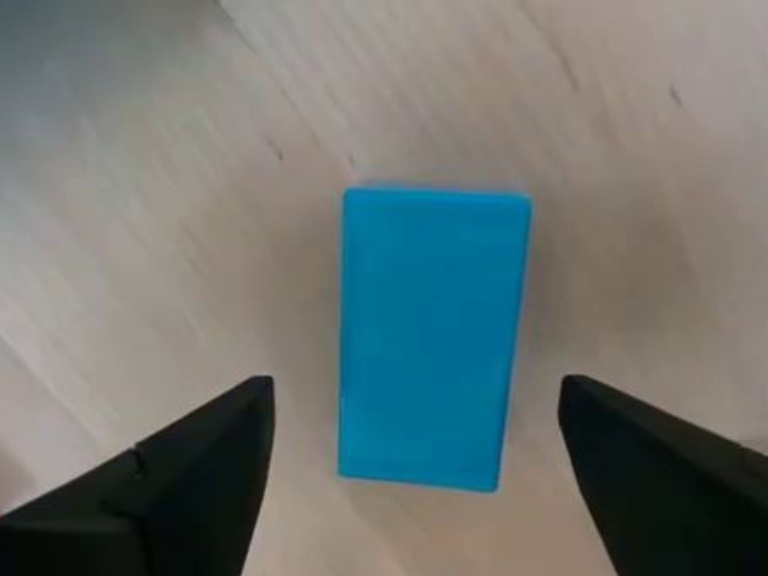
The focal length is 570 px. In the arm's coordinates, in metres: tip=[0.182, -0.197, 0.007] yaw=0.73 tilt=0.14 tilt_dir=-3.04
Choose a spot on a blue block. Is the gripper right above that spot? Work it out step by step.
Blue block: at (432, 334)
Where the gripper would land: (427, 398)
Gap right in the picture ≈ 0.001 m
Gap up in the picture ≈ 0.013 m
Picture right, in the arm's axes = (cos(yaw), sin(yaw)) = (cos(0.73), sin(0.73)) = (0.745, 0.667)
Picture up, in the arm's axes = (-sin(yaw), cos(yaw)) = (-0.667, 0.745)
Move = gap right · picture right + gap up · picture up = 0.001 · (0.745, 0.667) + 0.013 · (-0.667, 0.745) = (-0.008, 0.010) m
Goal = tip + move = (0.182, -0.197) + (-0.008, 0.010) = (0.174, -0.187) m
Distance to move = √((-0.008)² + 0.010²) = 0.013 m
Lined up (within 0.02 m)? 0.013 < 0.02, so yes
